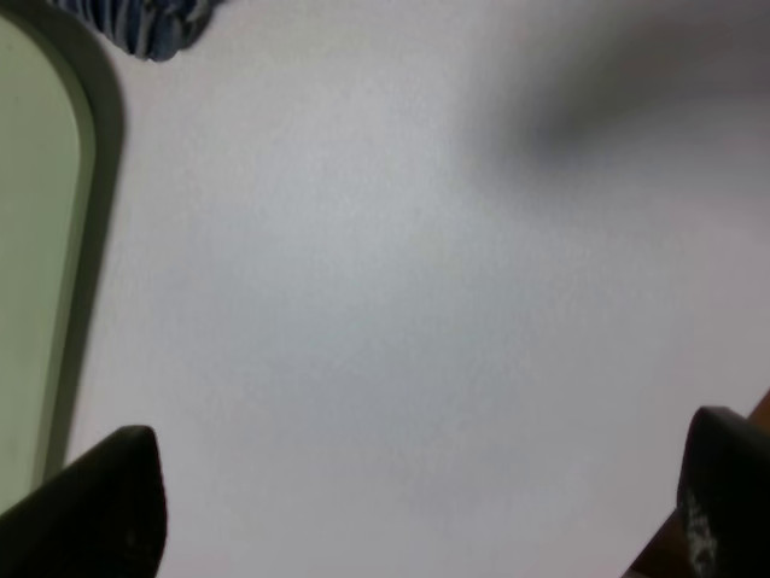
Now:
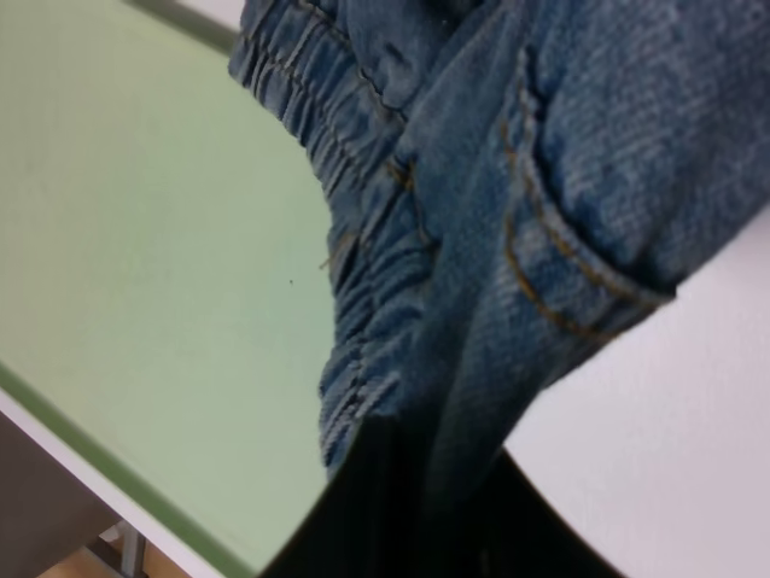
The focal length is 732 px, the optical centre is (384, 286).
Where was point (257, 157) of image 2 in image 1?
out of view
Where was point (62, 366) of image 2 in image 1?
out of view
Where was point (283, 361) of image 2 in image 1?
out of view
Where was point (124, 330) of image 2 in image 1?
out of view
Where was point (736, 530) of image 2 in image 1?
[399, 428]
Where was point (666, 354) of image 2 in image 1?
[302, 247]
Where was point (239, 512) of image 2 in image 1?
out of view
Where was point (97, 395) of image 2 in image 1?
out of view
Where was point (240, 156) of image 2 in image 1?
out of view
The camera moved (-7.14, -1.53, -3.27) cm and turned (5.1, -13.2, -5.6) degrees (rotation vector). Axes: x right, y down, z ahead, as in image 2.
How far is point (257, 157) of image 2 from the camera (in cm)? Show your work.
Same point in image 1: out of view, so can't triangulate
Depth by eye ≈ 32.0 cm
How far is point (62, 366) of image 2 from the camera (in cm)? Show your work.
Same point in image 1: out of view, so can't triangulate
Depth by eye ≈ 44.1 cm
